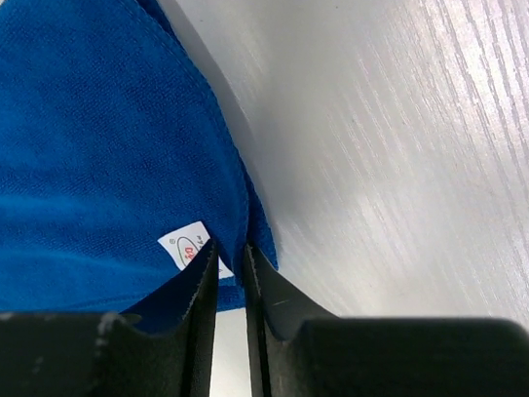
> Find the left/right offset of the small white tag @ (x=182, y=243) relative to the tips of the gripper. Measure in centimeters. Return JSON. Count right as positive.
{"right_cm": -2.2}
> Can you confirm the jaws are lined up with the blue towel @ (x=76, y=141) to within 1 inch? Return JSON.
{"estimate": false}
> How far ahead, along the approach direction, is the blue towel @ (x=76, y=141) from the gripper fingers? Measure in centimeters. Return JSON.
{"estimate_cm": 5.0}
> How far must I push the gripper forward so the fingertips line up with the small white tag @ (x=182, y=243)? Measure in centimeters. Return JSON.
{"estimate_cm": 2.1}
